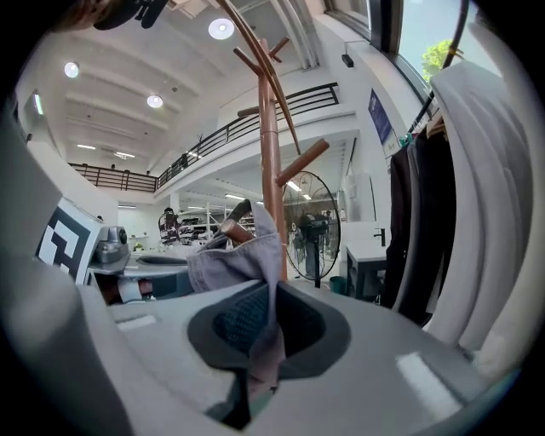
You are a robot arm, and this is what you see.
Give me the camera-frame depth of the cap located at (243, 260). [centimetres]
The depth of the cap located at (243, 260) is 10.4 cm.
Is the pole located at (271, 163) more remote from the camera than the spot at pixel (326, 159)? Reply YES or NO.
NO
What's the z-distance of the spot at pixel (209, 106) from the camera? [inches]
The estimated depth of the spot at pixel (209, 106) from the camera is 118.9 in.
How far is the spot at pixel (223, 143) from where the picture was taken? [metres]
From the lens, the spot at pixel (223, 143) is about 2.816 m away.
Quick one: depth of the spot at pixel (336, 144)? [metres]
The camera is separated from the spot at pixel (336, 144) by 2.328 m.
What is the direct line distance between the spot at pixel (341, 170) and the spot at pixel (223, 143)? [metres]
The spot at pixel (341, 170) and the spot at pixel (223, 143) are 3.417 m apart.
